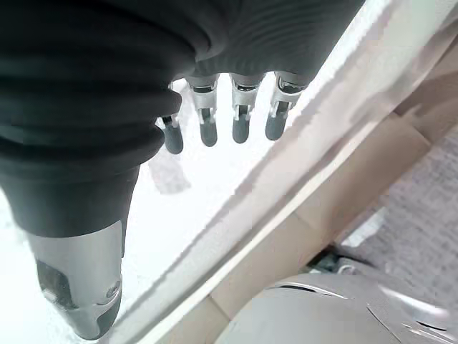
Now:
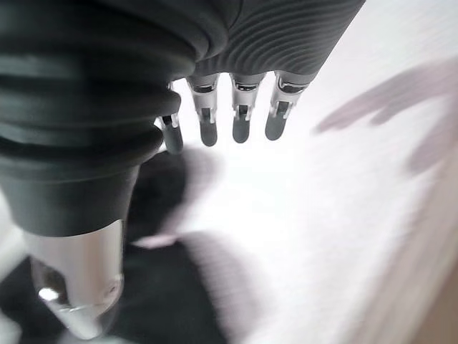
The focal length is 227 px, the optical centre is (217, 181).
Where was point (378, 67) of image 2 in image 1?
out of view
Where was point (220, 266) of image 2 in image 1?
hidden
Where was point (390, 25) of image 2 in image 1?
out of view
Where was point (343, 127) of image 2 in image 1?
hidden
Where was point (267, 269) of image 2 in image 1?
[191, 149]
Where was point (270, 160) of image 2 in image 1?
hidden
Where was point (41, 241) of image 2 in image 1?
on the gripper
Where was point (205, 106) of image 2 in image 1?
on the gripper
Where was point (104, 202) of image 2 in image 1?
on the gripper
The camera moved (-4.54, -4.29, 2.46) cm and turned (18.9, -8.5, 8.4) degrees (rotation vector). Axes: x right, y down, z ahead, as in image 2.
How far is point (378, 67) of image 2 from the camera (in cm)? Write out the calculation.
In image 1: out of view, so can't triangulate
Depth ≈ 28.2 cm
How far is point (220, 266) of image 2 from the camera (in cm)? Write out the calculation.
In image 1: hidden, so can't triangulate
Depth ≈ 28.0 cm
